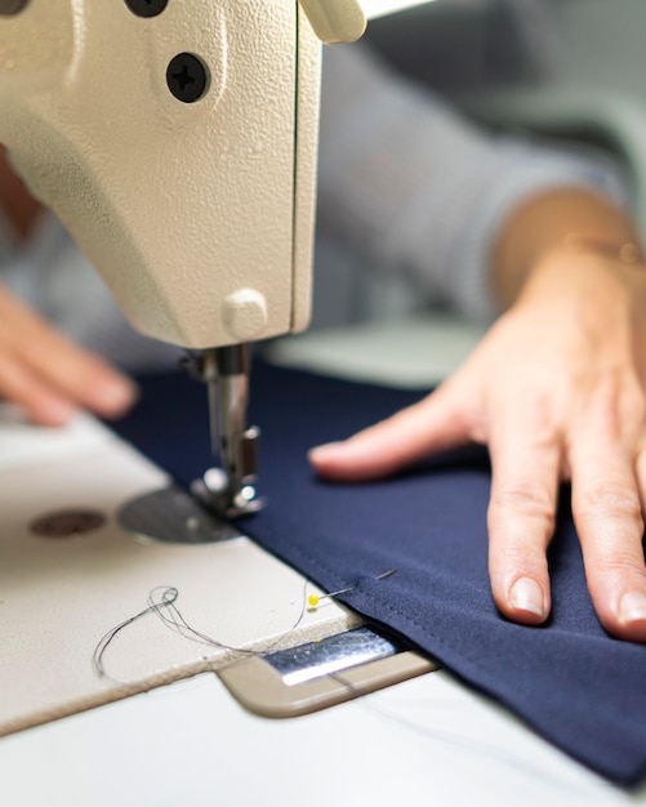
Measured from the camera, the sewing pin at (x=344, y=591) is 14.0 inches away.
The z-distance from the camera to the black screw at (x=187, y=77) is 13.4 inches.
The depth of the presser foot at (x=226, y=495) is 16.2 inches.
